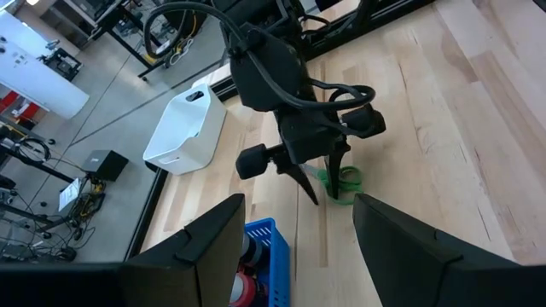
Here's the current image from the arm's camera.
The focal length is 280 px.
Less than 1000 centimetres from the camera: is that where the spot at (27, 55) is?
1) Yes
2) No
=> 1
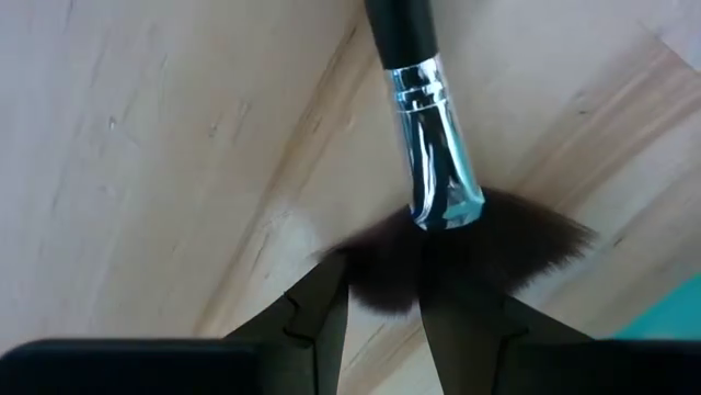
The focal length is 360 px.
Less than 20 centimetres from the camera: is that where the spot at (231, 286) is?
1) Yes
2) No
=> 1
